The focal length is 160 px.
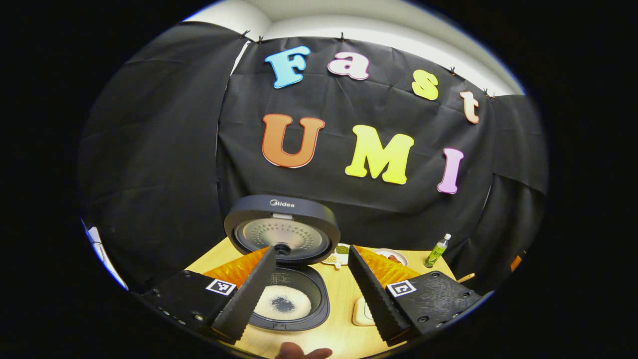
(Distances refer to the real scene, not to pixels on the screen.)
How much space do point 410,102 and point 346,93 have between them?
350 mm

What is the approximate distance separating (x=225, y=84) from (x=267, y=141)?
0.500 m

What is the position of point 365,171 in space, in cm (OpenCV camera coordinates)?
(23.5, -5.1, 74.2)

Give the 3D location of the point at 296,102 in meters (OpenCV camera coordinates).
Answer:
(-0.103, -0.448, 0.710)

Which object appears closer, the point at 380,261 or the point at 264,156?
the point at 380,261

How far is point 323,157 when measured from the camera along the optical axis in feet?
2.449

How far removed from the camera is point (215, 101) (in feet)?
2.039

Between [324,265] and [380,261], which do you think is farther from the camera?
[324,265]

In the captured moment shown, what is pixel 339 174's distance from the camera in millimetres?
754

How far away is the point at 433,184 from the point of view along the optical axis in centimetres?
70.1

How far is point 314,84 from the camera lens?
26.92 inches

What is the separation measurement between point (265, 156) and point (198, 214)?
0.532 meters

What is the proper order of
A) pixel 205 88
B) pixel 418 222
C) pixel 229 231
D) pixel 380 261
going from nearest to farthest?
pixel 380 261
pixel 229 231
pixel 205 88
pixel 418 222

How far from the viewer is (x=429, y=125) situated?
66.7 cm

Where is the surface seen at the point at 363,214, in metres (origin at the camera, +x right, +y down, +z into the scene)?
(0.231, 0.192, 0.758)

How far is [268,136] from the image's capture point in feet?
2.437

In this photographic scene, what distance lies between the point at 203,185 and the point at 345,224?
790mm

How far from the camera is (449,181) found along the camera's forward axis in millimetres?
669

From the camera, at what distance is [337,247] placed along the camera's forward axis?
63.9 centimetres

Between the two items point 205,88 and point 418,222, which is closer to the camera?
point 205,88

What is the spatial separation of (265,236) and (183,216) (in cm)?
67.8

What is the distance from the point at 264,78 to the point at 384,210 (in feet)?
3.415

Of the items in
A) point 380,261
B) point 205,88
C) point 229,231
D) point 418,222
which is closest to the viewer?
point 380,261
